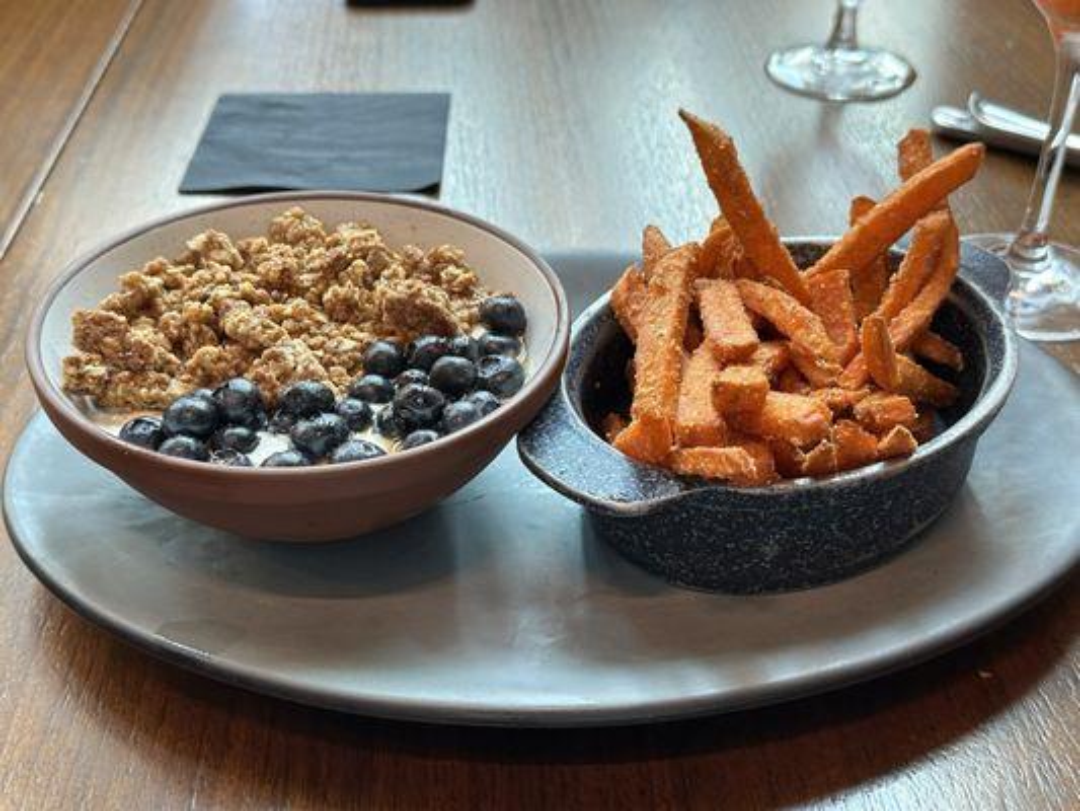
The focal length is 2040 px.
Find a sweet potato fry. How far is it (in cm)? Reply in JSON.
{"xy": [659, 357], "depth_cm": 60.5}
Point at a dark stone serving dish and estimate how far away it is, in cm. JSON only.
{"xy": [775, 511], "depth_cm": 58.0}
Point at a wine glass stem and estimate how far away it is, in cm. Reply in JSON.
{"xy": [1050, 161], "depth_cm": 77.6}
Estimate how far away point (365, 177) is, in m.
0.89
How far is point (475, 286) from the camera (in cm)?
69.2
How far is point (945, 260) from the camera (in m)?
0.65
